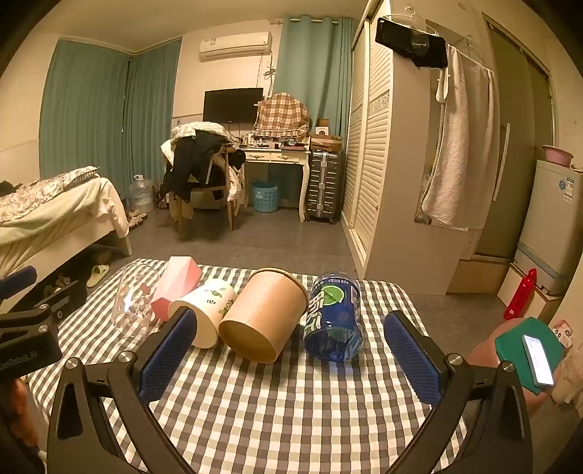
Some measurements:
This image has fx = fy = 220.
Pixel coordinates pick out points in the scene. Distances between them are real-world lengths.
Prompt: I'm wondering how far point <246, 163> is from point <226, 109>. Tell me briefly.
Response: ~72 cm

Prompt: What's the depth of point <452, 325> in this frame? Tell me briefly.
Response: About 95 cm from the camera.

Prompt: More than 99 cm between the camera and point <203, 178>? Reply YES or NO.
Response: YES

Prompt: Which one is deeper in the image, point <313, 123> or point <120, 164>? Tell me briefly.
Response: Point <120, 164> sits farther back.

